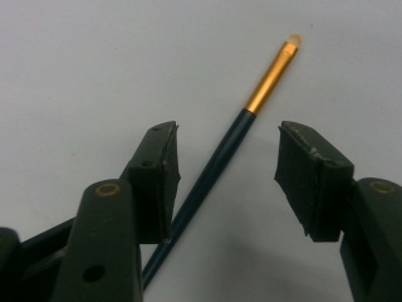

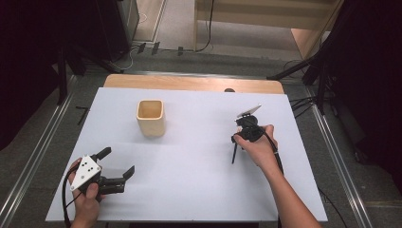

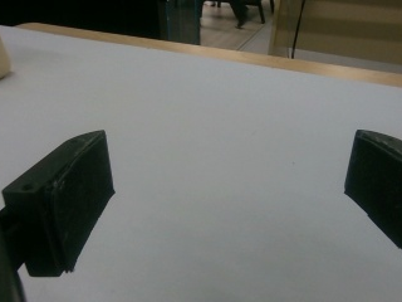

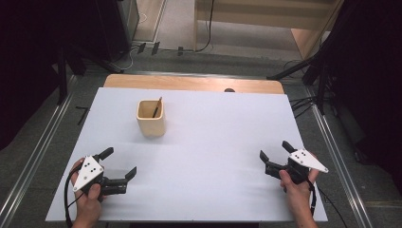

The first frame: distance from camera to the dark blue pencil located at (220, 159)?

4.8 in.

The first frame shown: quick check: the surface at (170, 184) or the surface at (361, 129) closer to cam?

The surface at (170, 184) is closer to the camera.

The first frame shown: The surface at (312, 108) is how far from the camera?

Roughly 4.8 in.

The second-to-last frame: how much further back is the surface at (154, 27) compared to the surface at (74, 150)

56.7 in more distance.

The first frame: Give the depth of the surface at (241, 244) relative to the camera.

The depth is 4.9 in.

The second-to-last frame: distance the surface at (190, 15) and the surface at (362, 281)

That's roughly 80.7 in.

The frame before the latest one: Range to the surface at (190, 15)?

I'd say 75.4 in.

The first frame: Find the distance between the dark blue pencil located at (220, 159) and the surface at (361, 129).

Around 2.6 in, point to point.

